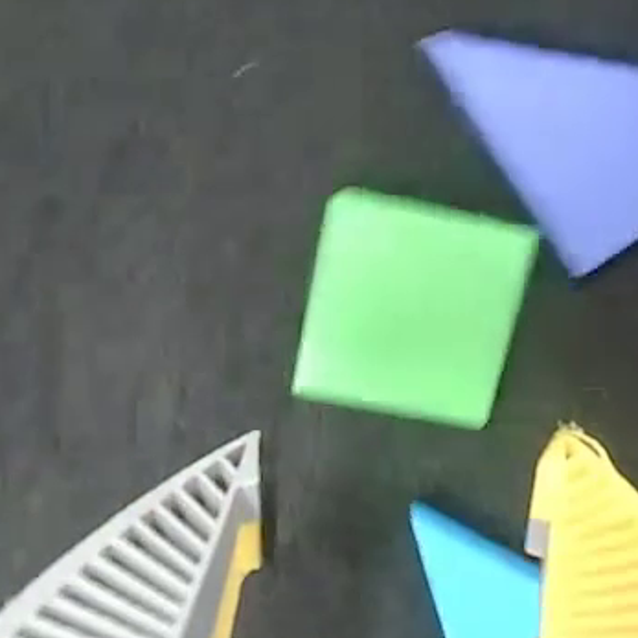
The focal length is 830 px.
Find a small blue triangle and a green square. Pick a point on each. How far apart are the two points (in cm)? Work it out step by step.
Small blue triangle: pixel (486, 589), depth ≈ 15.4 cm
Green square: pixel (416, 295), depth ≈ 13.7 cm
Difference across the image ≈ 5.5 cm
Depth difference = 15.4 - 13.7 = 1.7 cm
Straight-line distance = √(difference across the image² + depth difference²) = √(5.5² + 1.7²) = 5.8 cm
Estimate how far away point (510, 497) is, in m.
0.157
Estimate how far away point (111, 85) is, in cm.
13.9
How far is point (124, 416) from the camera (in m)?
0.154
